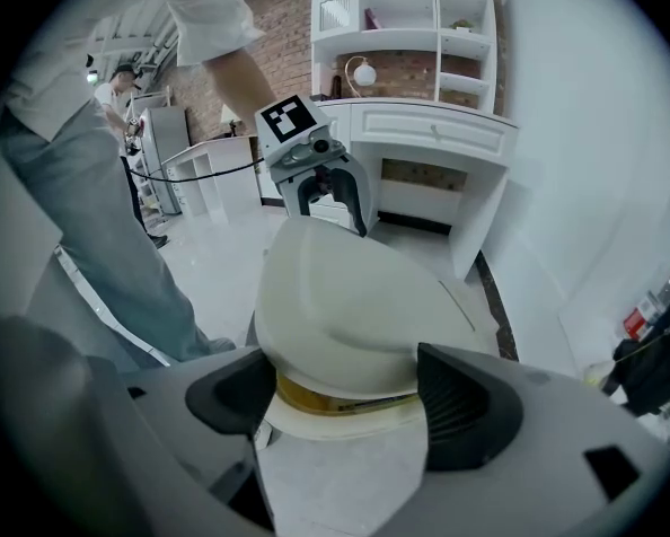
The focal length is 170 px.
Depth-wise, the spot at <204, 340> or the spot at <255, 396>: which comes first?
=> spot at <255, 396>
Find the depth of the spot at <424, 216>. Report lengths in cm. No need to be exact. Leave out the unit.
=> 120
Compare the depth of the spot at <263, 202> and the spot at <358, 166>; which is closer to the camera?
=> spot at <358, 166>
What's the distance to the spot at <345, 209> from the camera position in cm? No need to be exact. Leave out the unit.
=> 78
